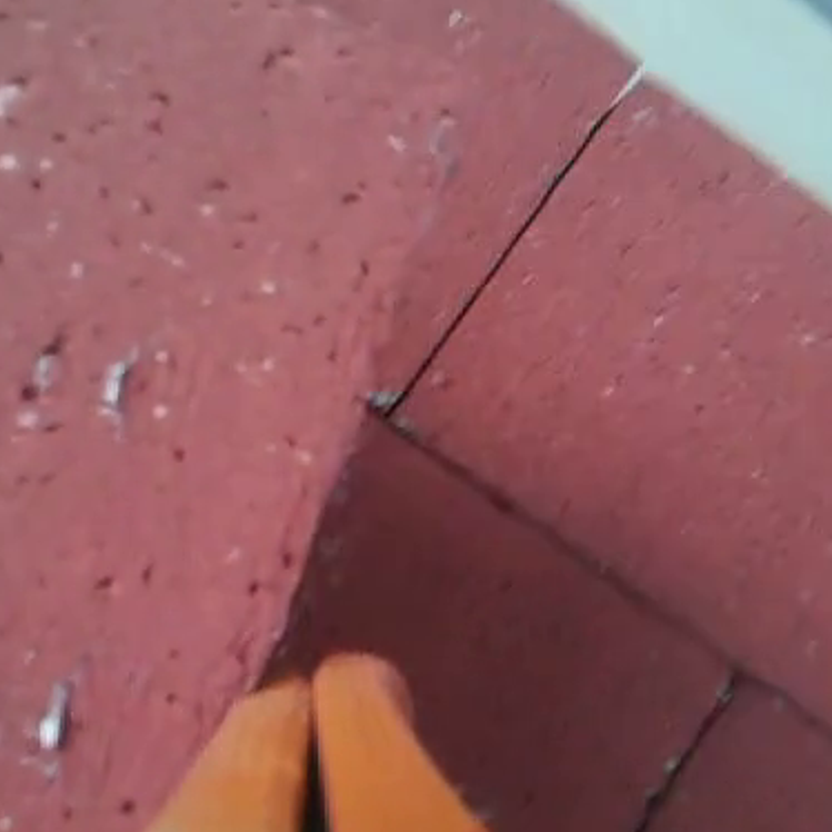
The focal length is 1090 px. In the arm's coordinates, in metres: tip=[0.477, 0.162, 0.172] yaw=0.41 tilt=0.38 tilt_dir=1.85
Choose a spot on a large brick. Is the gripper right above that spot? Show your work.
Large brick: at (559, 699)
Where the gripper would land: (277, 597)
Gap right in the picture ≈ 0.068 m
Gap up in the picture ≈ -0.023 m
Picture right, in the arm's axes = (cos(yaw), sin(yaw)) = (cos(0.41), sin(0.41)) = (0.917, 0.399)
Picture up, in the arm's axes = (-sin(yaw), cos(yaw)) = (-0.399, 0.917)
Move = gap right × picture right + gap up × picture up = 0.068 × (0.917, 0.399) + (-0.023) × (-0.399, 0.917) = (0.072, 0.006) m
New position = tip + move = (0.477, 0.162) + (0.072, 0.006) = (0.549, 0.168) m
Length of the move = √(0.072² + 0.006²) = 0.072 m
Lined up (within 0.02 m)? 0.072 ≥ 0.02, so no
